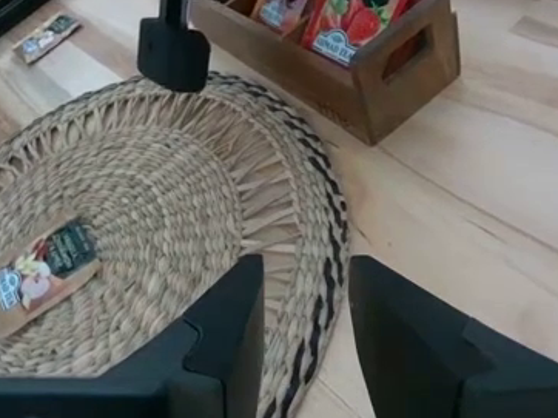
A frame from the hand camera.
(1) what's the forward distance to the wooden tray at (383, 67) from the fingertips along the tool axis
A. 0.264 meters
B. 0.185 meters
Solution: B
(2) Tell me if the tool tip is pointed at the wooden tray at (383, 67) with no more than 0.04 meters of miss.
A. No
B. Yes
Solution: A
